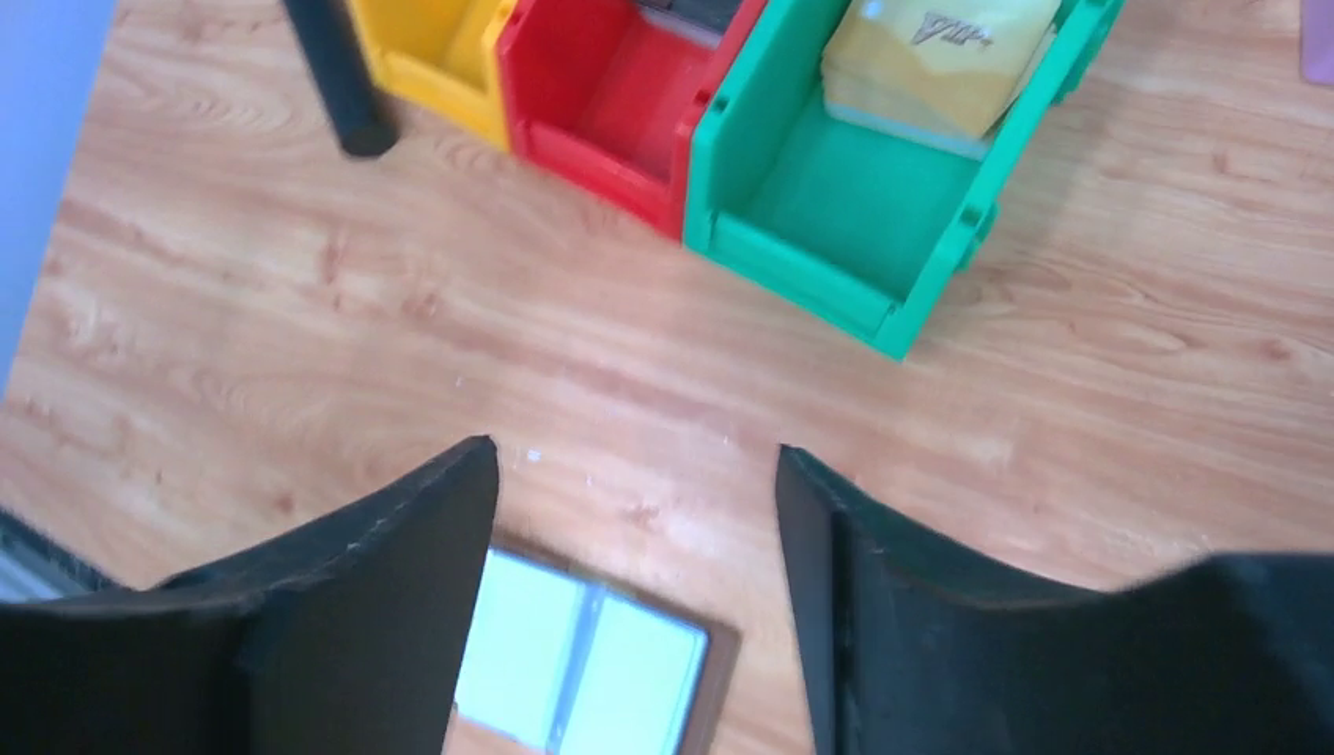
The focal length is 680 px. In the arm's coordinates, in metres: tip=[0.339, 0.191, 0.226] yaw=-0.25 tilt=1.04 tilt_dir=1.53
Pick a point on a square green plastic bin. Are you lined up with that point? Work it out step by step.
Square green plastic bin: pixel (845, 213)
Going straight down, the gripper lands at: (794, 458)
Error right in the image ~ 0.030 m
Error up in the image ~ 0.123 m
Image right, in the arm's axes = (cos(yaw), sin(yaw)) = (cos(-0.25), sin(-0.25)) = (0.969, -0.247)
Image up, in the arm's axes = (-sin(yaw), cos(yaw)) = (0.247, 0.969)
Move = error right * image right + error up * image up = 0.030 * (0.969, -0.247) + 0.123 * (0.247, 0.969) = (0.059, 0.112) m
Target = tip + move = (0.339, 0.191) + (0.059, 0.112) = (0.398, 0.303) m
Distance to move = sqrt(0.059**2 + 0.112**2) = 0.127 m
Lined up (within 0.02 m)? 0.127 >= 0.02, so no
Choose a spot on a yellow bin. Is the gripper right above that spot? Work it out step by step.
Yellow bin: pixel (428, 38)
Going straight down, the gripper lands at: (794, 458)
Error right in the image ~ -0.216 m
Error up in the image ~ 0.265 m
Image right, in the arm's axes = (cos(yaw), sin(yaw)) = (cos(-0.25), sin(-0.25)) = (0.969, -0.247)
Image up, in the arm's axes = (-sin(yaw), cos(yaw)) = (0.247, 0.969)
Move = error right * image right + error up * image up = -0.216 * (0.969, -0.247) + 0.265 * (0.247, 0.969) = (-0.144, 0.310) m
Target = tip + move = (0.339, 0.191) + (-0.144, 0.310) = (0.195, 0.501) m
Distance to move = sqrt((-0.144)**2 + 0.310**2) = 0.342 m
Lined up (within 0.02 m)? 0.342 >= 0.02, so no
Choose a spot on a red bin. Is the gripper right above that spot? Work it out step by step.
Red bin: pixel (609, 79)
Going straight down, the gripper lands at: (794, 458)
Error right in the image ~ -0.099 m
Error up in the image ~ 0.220 m
Image right, in the arm's axes = (cos(yaw), sin(yaw)) = (cos(-0.25), sin(-0.25)) = (0.969, -0.247)
Image up, in the arm's axes = (-sin(yaw), cos(yaw)) = (0.247, 0.969)
Move = error right * image right + error up * image up = -0.099 * (0.969, -0.247) + 0.220 * (0.247, 0.969) = (-0.042, 0.238) m
Target = tip + move = (0.339, 0.191) + (-0.042, 0.238) = (0.297, 0.429) m
Distance to move = sqrt((-0.042)**2 + 0.238**2) = 0.242 m
Lined up (within 0.02 m)? 0.242 >= 0.02, so no
